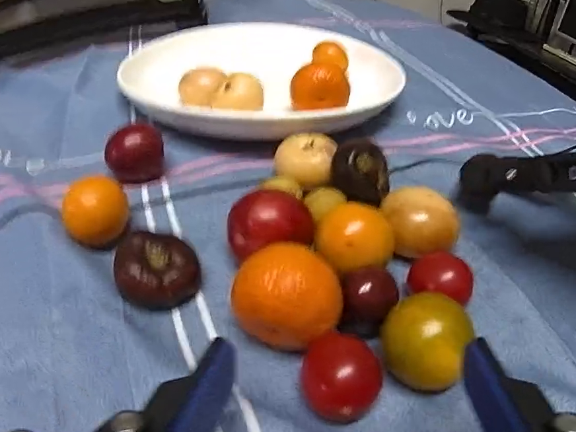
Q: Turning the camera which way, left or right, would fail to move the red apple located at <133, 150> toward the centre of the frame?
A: Right.
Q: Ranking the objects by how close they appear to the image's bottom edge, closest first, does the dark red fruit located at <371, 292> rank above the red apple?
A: Yes.
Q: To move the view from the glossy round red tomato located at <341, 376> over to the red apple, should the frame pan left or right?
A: Left.
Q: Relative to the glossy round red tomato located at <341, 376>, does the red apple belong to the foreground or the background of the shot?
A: The background.
